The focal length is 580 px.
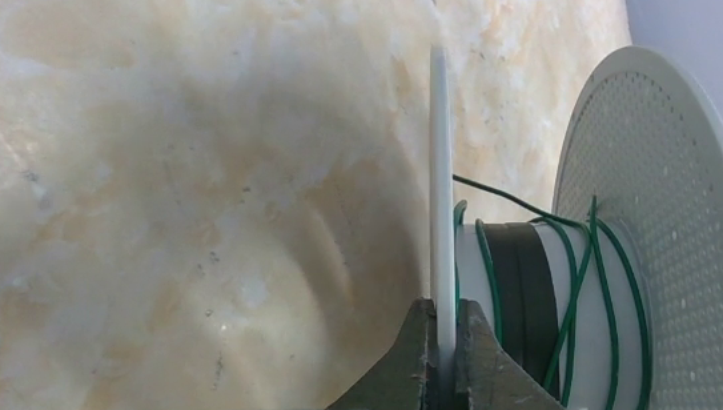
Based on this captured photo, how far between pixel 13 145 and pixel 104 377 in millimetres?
70

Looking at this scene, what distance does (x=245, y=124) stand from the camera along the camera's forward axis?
223 mm

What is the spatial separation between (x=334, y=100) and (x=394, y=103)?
0.04m

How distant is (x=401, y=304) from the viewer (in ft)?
0.95

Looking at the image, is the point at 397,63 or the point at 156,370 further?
the point at 397,63

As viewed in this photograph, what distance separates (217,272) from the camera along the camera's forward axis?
21.2cm

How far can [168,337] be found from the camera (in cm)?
19.7

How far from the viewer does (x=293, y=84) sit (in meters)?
0.24

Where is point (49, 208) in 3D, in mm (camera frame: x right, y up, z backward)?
(-85, -1, -173)

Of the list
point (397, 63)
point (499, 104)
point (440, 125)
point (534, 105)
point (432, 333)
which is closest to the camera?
point (432, 333)

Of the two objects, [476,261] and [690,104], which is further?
[476,261]

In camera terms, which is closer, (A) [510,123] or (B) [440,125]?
(B) [440,125]

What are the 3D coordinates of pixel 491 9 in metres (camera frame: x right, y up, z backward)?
(0.085, 0.126, -0.372)

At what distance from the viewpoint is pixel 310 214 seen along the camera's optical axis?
0.806ft

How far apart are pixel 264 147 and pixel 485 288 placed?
0.11 metres

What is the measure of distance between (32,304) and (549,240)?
147 millimetres

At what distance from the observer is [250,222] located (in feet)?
0.73

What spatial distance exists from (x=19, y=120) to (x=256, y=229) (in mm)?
82

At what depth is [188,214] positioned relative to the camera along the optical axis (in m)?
0.20

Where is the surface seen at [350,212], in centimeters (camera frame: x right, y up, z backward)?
(-0.4, -0.4, -26.5)

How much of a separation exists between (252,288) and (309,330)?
0.04 meters

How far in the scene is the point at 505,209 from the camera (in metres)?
0.38

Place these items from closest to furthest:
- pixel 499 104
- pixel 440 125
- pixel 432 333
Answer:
pixel 432 333
pixel 440 125
pixel 499 104
